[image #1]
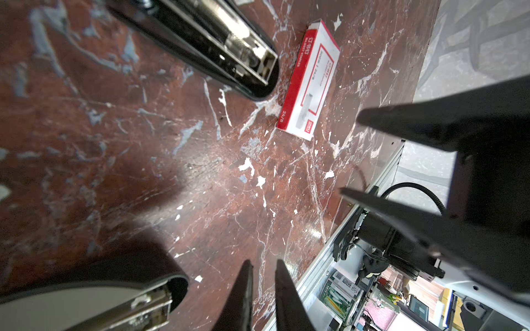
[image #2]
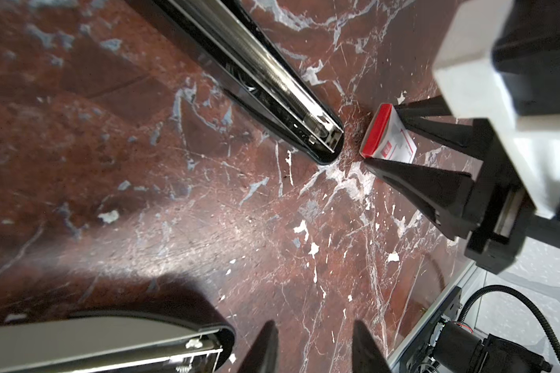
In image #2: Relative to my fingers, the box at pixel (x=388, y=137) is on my right.
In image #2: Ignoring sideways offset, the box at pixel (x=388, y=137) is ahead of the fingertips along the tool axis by 0.127 m.
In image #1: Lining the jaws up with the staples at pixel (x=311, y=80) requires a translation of 0.038 m right and 0.078 m up.
